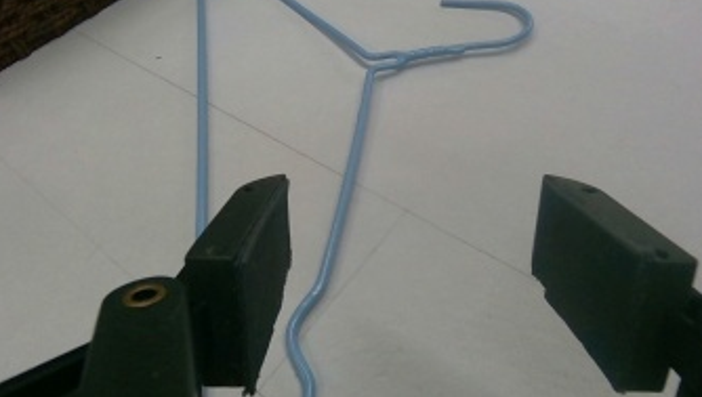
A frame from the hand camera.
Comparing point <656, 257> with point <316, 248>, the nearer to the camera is point <656, 257>.
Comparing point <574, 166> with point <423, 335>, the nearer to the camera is point <423, 335>.
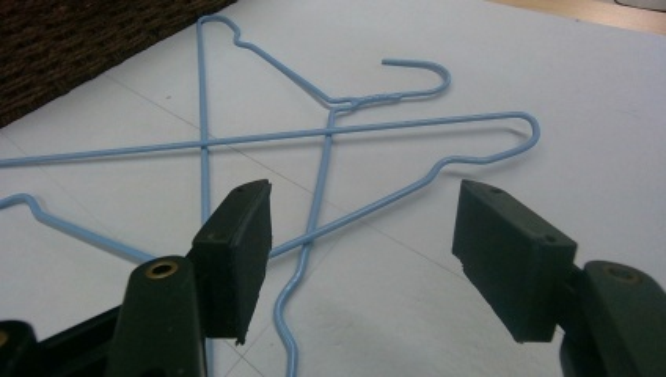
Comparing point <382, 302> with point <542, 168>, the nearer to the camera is point <382, 302>.
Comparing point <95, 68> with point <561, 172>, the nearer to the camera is point <561, 172>.
